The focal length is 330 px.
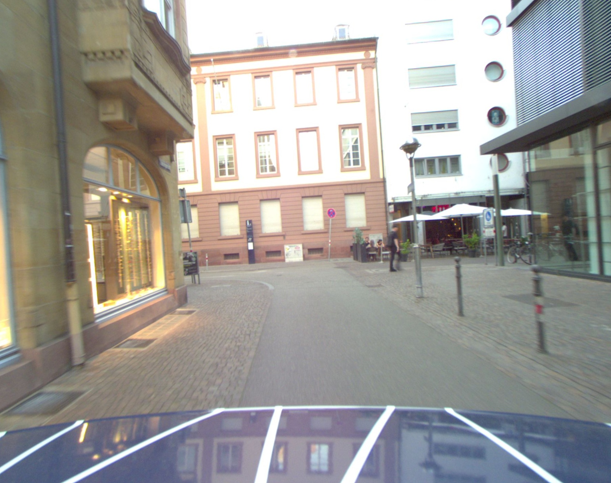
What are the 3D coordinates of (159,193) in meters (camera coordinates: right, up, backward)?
(-3.35, 1.09, -7.29)

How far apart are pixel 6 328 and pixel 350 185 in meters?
19.5

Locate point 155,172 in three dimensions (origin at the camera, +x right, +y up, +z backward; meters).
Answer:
(-3.23, 1.47, -6.85)

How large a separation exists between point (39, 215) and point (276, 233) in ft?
58.6

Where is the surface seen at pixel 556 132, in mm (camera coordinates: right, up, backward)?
(6159, 2702, -8737)

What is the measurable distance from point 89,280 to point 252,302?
4.07m

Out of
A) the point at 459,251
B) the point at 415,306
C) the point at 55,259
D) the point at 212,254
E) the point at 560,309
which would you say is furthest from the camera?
the point at 212,254

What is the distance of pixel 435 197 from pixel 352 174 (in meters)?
5.37

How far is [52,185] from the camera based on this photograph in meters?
3.71

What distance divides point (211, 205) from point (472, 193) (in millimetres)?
16521

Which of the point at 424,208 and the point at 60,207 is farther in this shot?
the point at 424,208

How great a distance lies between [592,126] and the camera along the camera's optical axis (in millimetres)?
8227

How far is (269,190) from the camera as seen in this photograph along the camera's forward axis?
69.3 ft

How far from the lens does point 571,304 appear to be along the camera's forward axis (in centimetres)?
692

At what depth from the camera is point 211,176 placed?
2107 cm

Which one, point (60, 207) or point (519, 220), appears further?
point (519, 220)

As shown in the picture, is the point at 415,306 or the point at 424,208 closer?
the point at 415,306

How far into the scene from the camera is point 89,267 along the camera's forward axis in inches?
227

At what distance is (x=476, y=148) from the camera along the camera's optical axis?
2162 centimetres

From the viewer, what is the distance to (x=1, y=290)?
325cm

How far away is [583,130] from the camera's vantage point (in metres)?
8.48

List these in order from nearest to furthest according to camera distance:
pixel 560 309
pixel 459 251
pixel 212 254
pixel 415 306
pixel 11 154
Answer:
pixel 11 154, pixel 560 309, pixel 415 306, pixel 459 251, pixel 212 254

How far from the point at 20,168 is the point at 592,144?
10909mm
